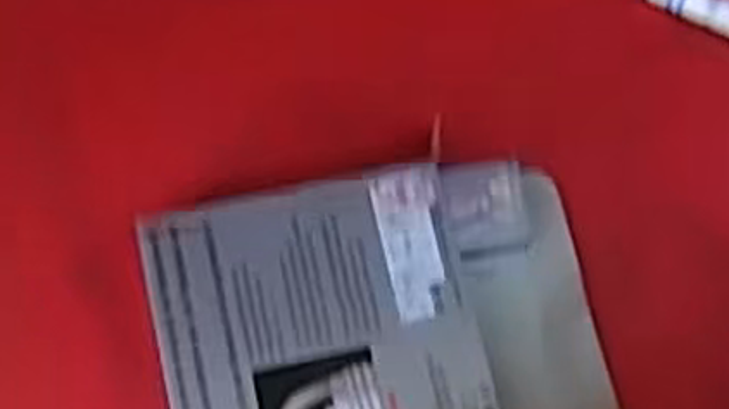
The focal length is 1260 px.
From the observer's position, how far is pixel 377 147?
0.416 metres

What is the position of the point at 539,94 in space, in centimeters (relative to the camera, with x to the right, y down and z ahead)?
(5.8, -3.7, 41.8)

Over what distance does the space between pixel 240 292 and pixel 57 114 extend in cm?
9.5

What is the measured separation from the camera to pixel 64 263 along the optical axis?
0.398 m

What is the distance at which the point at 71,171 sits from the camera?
408 millimetres

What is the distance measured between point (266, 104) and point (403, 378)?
11.4 centimetres

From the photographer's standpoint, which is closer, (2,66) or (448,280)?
(448,280)

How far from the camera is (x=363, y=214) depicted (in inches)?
14.62

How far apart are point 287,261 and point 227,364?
0.112 ft

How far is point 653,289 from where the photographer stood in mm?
393

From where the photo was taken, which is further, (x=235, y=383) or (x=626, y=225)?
(x=626, y=225)

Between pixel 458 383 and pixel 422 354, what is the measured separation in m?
0.013

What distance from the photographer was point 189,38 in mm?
424

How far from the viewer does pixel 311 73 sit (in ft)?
1.393

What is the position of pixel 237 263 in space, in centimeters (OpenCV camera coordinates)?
(-3.6, 1.7, 36.7)

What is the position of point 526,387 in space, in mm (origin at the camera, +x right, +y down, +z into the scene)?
(48, 55, 375)

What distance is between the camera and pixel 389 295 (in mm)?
362

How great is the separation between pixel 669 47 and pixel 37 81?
20.4cm

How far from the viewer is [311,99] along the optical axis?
16.61 inches

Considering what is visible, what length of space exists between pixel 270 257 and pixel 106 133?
0.080 meters
